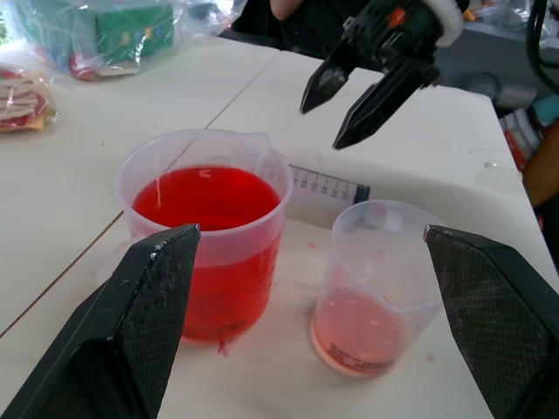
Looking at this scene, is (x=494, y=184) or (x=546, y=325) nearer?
(x=546, y=325)

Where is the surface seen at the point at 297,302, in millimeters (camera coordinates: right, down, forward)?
(12, 65, 248)

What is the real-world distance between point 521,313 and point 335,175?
0.975ft

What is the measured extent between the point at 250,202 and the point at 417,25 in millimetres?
158

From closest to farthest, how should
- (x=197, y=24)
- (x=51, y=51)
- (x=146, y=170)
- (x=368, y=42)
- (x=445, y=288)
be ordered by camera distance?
(x=445, y=288), (x=146, y=170), (x=368, y=42), (x=51, y=51), (x=197, y=24)

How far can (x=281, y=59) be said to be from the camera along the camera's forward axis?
0.609 metres

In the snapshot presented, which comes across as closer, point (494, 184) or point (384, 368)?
point (384, 368)

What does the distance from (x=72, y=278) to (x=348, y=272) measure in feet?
0.642

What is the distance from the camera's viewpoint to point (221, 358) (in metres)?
0.213

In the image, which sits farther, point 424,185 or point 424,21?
point 424,185

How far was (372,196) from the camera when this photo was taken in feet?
1.103

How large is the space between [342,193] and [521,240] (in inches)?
6.99

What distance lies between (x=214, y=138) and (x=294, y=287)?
122mm

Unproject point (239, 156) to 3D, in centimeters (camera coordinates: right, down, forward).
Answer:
(-2.6, -3.5, 21.9)

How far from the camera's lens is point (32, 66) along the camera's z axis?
458mm

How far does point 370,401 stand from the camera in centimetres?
20.4

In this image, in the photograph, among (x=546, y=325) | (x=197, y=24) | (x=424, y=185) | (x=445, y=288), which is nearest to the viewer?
(x=546, y=325)

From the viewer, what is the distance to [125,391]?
0.060 meters

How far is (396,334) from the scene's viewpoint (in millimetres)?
183

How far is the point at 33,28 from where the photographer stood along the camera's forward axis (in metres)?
0.441

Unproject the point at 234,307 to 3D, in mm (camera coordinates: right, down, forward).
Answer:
(-26, 55, 199)

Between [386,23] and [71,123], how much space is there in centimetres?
34.6

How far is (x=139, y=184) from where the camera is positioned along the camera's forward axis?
0.191m
